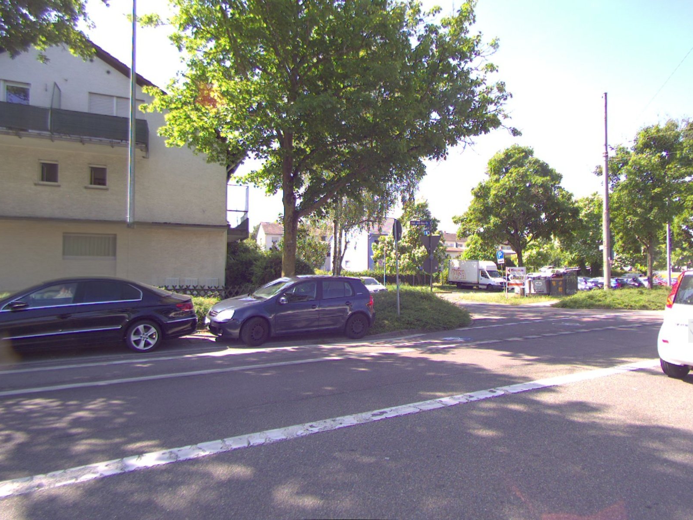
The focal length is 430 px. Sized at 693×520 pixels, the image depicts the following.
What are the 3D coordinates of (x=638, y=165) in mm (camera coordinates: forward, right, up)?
(23209, 15887, 4928)

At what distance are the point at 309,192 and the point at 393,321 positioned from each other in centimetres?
482

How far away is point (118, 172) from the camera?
16.9m

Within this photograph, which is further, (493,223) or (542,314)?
(493,223)

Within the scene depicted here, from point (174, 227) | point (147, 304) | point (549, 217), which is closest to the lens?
point (147, 304)

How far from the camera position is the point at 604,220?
2236 cm

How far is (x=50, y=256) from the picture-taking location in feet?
52.6

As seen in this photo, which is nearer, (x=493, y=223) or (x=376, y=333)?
(x=376, y=333)

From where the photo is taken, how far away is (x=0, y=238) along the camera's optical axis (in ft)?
50.8

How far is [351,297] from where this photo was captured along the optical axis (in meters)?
10.4

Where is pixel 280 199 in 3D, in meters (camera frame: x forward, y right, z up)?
(12.98, -2.02, 1.75)

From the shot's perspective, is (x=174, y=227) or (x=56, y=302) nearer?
(x=56, y=302)

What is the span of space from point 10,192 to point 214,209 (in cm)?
713

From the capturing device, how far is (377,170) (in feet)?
39.2

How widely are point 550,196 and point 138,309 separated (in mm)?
26540

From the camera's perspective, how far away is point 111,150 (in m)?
16.6

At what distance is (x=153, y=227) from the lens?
57.1ft

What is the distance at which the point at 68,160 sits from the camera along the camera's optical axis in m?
16.3

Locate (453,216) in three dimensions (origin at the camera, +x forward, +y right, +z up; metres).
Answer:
(28.28, 7.09, 2.80)

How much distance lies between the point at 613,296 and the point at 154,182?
21.6 m

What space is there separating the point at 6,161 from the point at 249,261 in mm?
9386

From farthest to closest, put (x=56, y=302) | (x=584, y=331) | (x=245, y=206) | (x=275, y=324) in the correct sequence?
(x=245, y=206) > (x=584, y=331) > (x=275, y=324) > (x=56, y=302)

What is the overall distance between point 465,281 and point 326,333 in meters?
39.0
